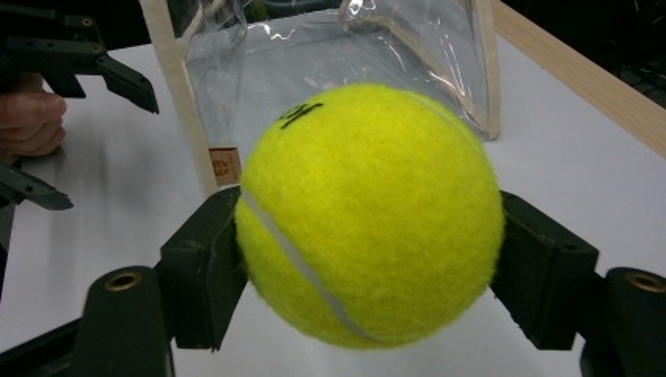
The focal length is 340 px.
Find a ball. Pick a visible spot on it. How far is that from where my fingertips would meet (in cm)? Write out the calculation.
Where the fingertips would meet: at (359, 208), depth ≈ 11.2 cm
Ball: at (369, 219), depth ≈ 6.5 cm
Forward = object depth - fingertip depth = 6.5 - 11.2 = -4.7 cm
Right of the fingertips ≈ -0.2 cm
Down from the fingertips ≈ -0.1 cm
Distance = sqrt(forward^2 + right^2 + down^2) = sqrt((-4.7)^2 + (-0.2)^2 + (-0.1)^2) = 4.7 cm
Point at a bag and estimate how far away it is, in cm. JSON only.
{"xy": [338, 63], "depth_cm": 36.5}
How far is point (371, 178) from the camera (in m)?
0.07
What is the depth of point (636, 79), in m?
1.39
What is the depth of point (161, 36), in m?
0.16
